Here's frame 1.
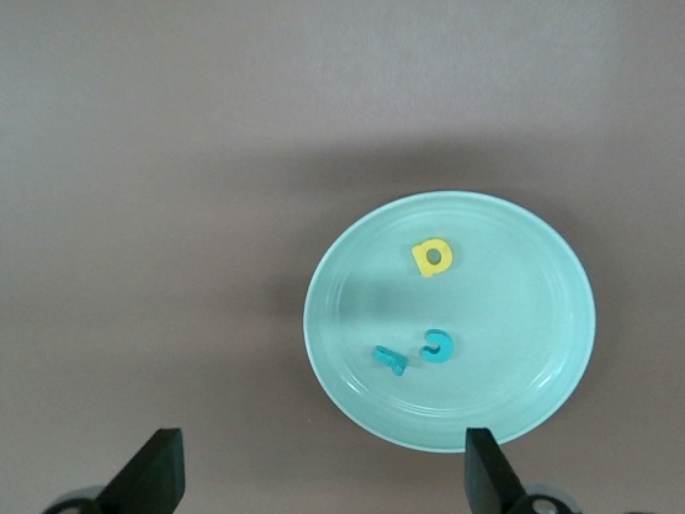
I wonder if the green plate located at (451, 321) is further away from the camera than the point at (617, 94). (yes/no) Yes
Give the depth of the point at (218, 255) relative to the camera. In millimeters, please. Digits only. 363
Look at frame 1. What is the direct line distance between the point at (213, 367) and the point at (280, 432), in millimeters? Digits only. 78
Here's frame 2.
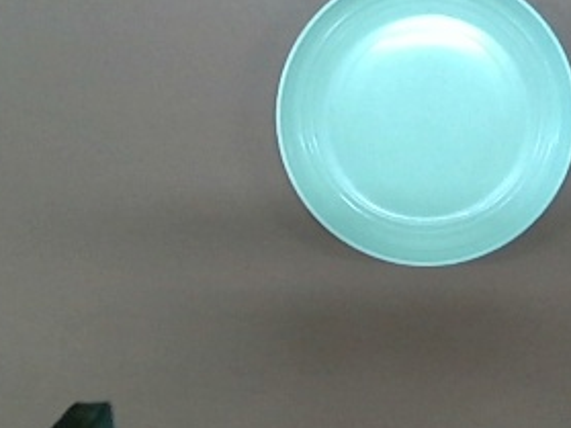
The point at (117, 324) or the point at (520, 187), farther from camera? point at (117, 324)
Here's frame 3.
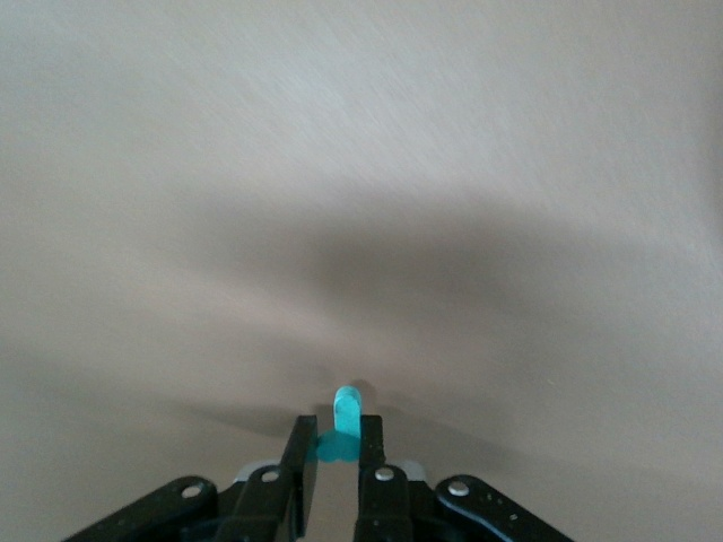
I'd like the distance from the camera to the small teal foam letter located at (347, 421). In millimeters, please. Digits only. 149
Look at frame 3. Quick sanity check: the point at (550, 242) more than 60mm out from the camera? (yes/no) Yes
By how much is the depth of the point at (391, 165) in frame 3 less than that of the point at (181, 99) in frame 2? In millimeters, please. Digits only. 409
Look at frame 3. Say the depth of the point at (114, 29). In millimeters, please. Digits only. 147
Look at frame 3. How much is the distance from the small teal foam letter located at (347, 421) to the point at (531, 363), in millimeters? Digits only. 70
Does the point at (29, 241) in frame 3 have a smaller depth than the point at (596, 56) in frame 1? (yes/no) Yes
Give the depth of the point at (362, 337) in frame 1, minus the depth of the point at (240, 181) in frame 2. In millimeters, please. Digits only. -206
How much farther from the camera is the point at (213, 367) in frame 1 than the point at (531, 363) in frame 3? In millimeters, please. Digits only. 233
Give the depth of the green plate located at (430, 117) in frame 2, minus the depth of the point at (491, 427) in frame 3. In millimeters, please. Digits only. 362
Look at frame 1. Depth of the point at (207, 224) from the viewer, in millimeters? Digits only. 356
